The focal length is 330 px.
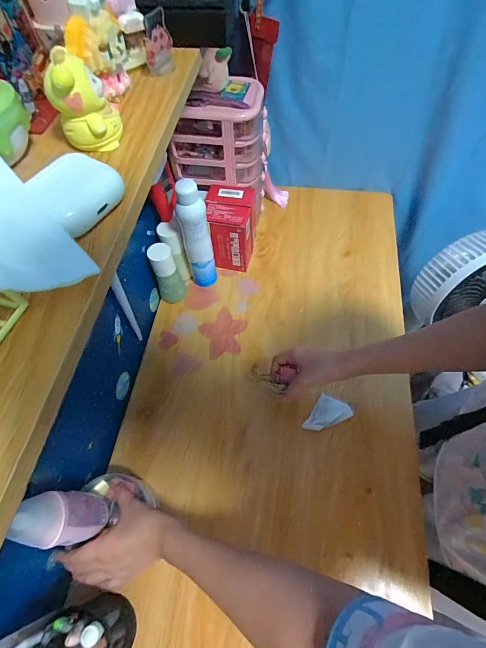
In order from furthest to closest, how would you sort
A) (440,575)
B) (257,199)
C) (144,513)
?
(257,199) > (440,575) > (144,513)

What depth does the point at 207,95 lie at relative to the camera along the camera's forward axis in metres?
0.615

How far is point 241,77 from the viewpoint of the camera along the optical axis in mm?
660

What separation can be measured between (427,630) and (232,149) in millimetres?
699

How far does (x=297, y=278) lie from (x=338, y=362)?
0.321 meters

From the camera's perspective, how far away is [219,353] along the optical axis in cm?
66.3

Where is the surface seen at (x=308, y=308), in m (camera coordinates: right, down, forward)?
(0.142, -0.034, 0.716)

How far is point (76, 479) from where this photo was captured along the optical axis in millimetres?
507

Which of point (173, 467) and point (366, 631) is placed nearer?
point (366, 631)

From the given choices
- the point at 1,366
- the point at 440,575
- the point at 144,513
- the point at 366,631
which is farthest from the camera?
the point at 440,575

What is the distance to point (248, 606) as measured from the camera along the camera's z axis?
314 mm

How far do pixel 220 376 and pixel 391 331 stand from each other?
1.186 ft

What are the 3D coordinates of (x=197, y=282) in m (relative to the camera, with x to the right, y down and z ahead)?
(-0.103, -0.094, 0.758)

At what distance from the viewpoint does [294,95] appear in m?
0.744

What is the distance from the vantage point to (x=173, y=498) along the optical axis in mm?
535

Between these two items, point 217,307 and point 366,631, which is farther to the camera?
point 217,307

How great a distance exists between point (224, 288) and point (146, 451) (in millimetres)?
368

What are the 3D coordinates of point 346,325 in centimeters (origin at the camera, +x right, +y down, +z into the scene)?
(21.7, 0.2, 69.5)

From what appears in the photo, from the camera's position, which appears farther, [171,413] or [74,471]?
[171,413]

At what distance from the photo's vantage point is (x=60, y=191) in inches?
7.15

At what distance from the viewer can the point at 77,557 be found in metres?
0.415

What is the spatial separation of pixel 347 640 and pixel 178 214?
0.568 meters

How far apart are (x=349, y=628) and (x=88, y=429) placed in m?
0.461
